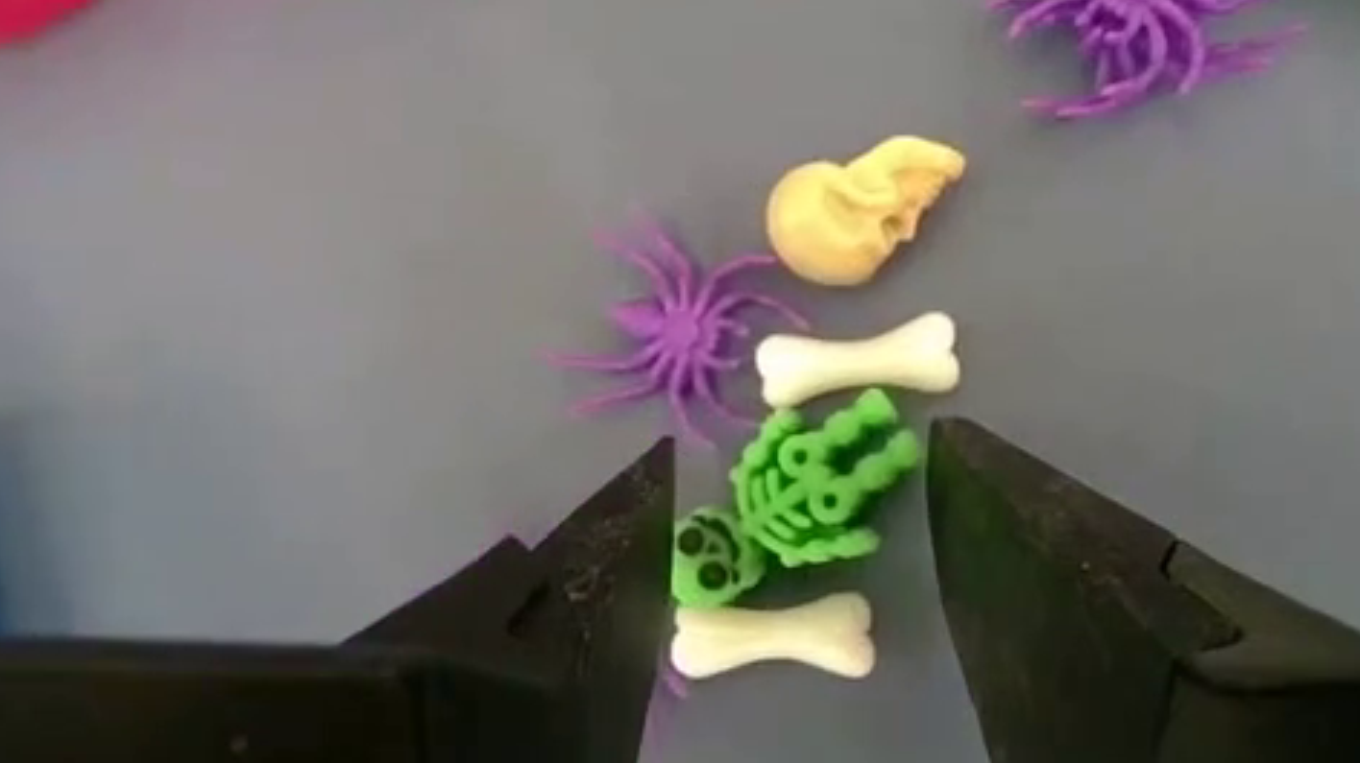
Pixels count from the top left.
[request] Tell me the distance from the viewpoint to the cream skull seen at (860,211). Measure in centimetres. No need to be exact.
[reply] Around 11 centimetres.
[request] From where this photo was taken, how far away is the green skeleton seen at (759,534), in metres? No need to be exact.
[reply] Around 0.11 metres.
